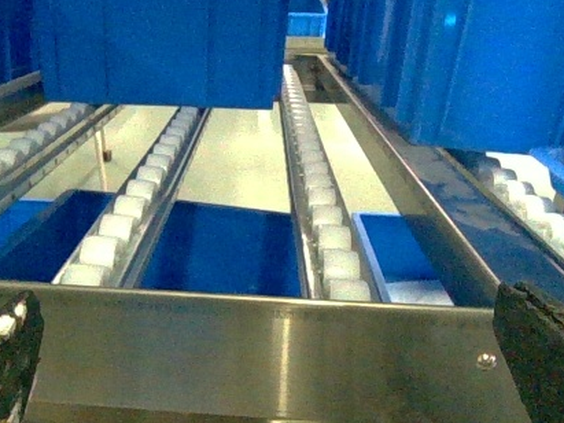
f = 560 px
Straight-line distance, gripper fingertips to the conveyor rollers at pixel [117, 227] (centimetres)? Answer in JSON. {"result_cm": 31.1}
